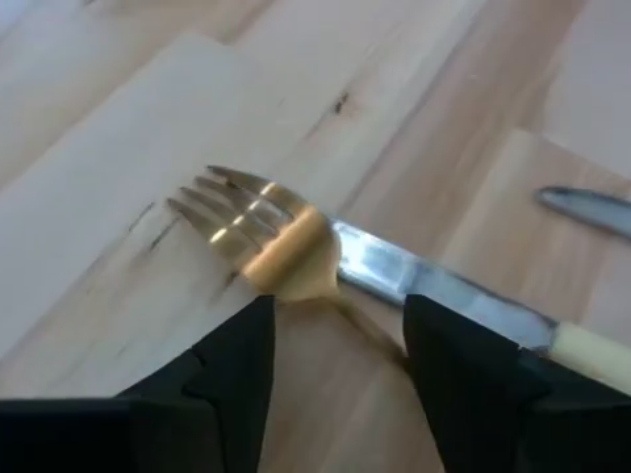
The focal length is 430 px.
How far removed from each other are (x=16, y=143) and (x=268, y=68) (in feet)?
0.305

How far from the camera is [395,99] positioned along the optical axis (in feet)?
0.520

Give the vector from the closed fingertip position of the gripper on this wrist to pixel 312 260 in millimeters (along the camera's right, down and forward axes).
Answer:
(-7, -13, 7)

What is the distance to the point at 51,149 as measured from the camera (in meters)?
0.142

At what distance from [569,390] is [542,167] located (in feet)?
0.350

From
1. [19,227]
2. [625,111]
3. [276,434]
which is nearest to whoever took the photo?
[276,434]

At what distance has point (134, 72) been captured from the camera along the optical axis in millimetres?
158

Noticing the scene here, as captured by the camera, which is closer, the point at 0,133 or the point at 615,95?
the point at 0,133

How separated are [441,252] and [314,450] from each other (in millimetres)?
67

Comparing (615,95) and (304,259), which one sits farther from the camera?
(615,95)

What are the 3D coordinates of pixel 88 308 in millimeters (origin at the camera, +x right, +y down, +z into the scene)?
(-65, 20, 119)

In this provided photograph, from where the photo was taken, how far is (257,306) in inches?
3.79

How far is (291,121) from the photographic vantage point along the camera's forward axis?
15.2 cm

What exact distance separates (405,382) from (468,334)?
0.126ft

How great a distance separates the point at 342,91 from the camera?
0.522 ft

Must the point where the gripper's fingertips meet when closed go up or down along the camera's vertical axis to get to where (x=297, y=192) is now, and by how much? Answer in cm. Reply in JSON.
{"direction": "up", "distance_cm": 3.4}

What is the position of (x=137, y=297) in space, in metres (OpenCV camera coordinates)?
(-0.051, 0.018, 0.121)

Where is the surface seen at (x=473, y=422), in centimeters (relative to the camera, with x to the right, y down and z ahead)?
(2.7, 3.2, 7.3)

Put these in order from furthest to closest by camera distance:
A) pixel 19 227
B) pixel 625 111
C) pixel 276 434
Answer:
pixel 625 111, pixel 19 227, pixel 276 434

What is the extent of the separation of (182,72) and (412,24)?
0.095 meters

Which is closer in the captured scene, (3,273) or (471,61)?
(3,273)

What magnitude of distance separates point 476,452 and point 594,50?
17.4 centimetres

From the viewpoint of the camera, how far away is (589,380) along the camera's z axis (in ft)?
0.213

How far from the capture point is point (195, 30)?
0.558 feet

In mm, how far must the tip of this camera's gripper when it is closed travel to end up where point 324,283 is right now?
13

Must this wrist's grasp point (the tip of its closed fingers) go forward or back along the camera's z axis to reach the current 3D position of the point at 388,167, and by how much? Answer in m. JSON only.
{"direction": "forward", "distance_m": 0.035}

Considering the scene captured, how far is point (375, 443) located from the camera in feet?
0.353
